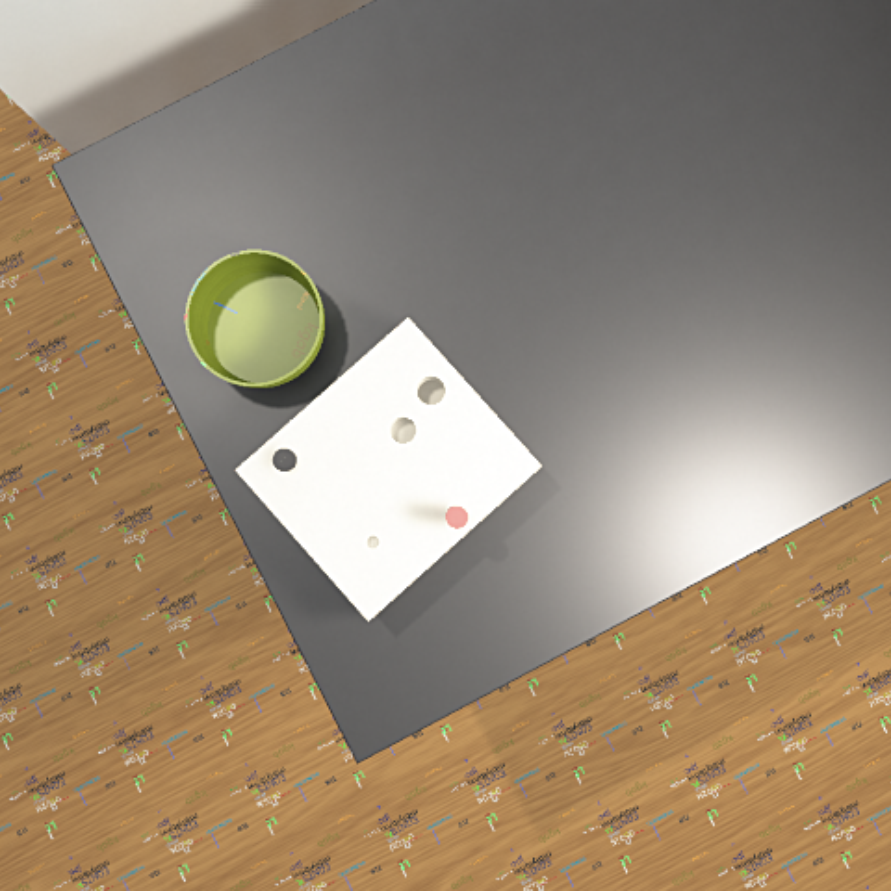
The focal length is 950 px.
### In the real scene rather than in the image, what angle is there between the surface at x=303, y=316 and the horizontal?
Around 0°.

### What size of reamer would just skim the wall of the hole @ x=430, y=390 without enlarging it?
Around 2.6 centimetres.

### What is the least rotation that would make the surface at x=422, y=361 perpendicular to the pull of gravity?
Around 0°.

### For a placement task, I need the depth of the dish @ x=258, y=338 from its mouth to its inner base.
Around 5.0 centimetres.

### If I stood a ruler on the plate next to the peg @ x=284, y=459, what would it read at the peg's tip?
Around 0.8 centimetres.

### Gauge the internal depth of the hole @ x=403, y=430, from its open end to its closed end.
Around 1.8 centimetres.

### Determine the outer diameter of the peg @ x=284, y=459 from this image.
Around 2.1 centimetres.

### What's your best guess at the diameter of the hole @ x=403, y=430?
Around 2.4 centimetres.

